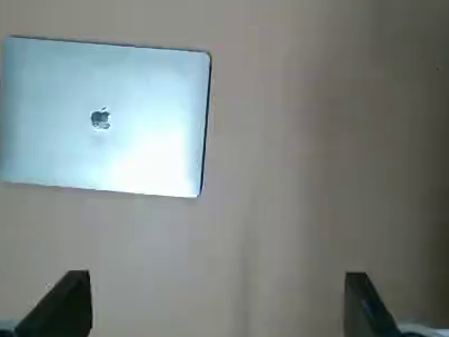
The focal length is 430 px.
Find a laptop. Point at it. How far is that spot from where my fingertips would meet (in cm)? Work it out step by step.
Where the fingertips would meet: at (220, 278), depth ≈ 15.6 cm
Laptop: at (99, 116), depth ≈ 62.7 cm
Forward = object depth - fingertip depth = 62.7 - 15.6 = 47.1 cm
Right of the fingertips ≈ -20.1 cm
Down from the fingertips ≈ -8.3 cm
Total distance = sqrt(forward^2 + right^2 + down^2) = sqrt(47.1^2 + (-20.1)^2 + (-8.3)^2) = 51.9 cm
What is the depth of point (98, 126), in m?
0.628
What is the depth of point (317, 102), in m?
0.627
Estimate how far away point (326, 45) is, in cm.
62.3
